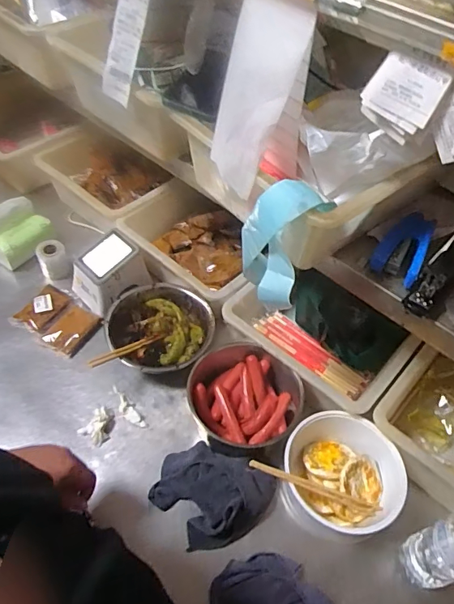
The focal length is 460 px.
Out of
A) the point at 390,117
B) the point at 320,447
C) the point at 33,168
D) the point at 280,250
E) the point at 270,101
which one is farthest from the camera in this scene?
the point at 33,168

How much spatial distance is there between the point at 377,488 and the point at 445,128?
0.491 meters

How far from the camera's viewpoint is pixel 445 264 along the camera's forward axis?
0.555 m

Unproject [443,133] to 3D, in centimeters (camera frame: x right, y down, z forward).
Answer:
(19.0, -14.9, 40.4)

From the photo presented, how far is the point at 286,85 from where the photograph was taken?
0.453m

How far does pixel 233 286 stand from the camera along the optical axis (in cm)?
79.3

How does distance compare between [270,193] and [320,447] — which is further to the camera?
[320,447]

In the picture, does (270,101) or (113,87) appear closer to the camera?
(270,101)

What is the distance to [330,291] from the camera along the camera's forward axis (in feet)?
2.762

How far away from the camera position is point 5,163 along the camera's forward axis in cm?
103.1

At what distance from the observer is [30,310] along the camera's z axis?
84.8 centimetres

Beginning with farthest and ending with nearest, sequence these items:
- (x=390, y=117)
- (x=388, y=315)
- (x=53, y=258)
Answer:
(x=53, y=258) > (x=388, y=315) > (x=390, y=117)

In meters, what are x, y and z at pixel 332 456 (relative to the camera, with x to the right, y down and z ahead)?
(0.158, 0.231, 0.688)

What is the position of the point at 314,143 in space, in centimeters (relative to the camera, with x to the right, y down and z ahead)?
(9.3, -16.8, 48.6)

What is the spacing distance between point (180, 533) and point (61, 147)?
33.76 inches

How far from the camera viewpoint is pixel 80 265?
33.62 inches

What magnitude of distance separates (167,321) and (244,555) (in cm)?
39.7

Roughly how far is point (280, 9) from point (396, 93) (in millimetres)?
137

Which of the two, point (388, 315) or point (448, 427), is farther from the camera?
point (448, 427)

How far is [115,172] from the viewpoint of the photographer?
1.102 metres

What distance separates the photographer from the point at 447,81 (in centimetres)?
37.8

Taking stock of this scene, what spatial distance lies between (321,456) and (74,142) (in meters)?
0.853

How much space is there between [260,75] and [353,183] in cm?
17.4
